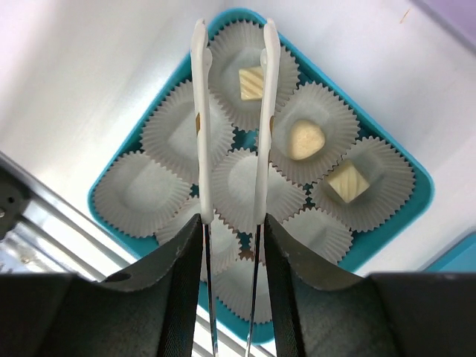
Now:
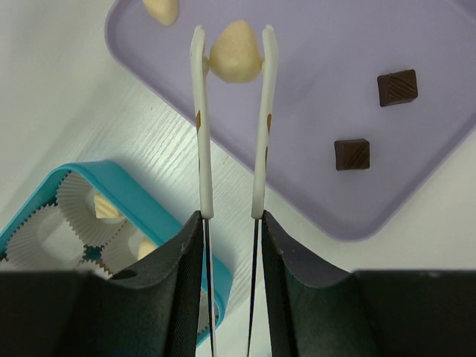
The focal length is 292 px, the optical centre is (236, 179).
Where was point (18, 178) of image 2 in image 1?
[131, 61]
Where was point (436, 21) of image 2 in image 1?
out of view
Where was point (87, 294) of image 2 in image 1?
on the gripper
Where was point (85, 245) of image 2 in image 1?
[235, 130]
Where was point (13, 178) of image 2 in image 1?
[125, 62]
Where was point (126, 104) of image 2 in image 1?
out of view
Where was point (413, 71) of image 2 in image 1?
out of view
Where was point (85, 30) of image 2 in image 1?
out of view
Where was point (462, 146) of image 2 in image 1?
out of view
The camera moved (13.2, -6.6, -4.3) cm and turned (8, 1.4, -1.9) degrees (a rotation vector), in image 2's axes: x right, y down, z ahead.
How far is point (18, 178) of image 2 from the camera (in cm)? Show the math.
Match in image 1: (131, 61)
Lens distortion: small
With the camera's turn undone = (131, 61) rotated by (-8, -1.4, 1.9) degrees = (131, 102)
Disparity in x = 131 - 18 = 113 px
Pixels from centre = 131 - 236 = -105 px
Depth = (focal length · move right - pixels from centre · move ahead) / disparity = (292 · 13.2 - (-105) · (-4.3)) / 113 = (3854.4 - 451.5) / 113 = 3402.9 / 113 = 30.1 cm
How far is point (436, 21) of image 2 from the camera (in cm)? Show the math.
Match in image 1: out of view, so can't triangulate
Estimated depth ≈ 24.1 cm
